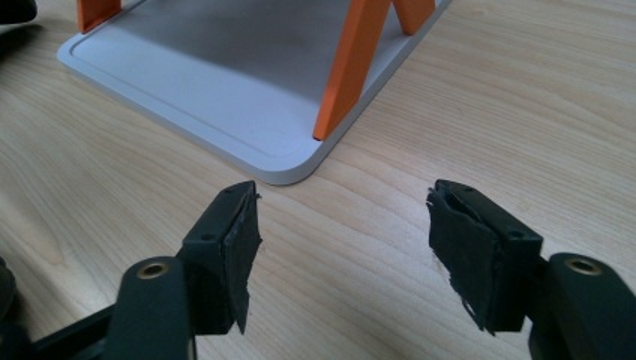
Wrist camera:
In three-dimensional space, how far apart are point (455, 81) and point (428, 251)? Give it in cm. 11.8 cm
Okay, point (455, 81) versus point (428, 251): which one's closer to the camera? point (428, 251)
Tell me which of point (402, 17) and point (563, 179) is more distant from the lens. point (402, 17)
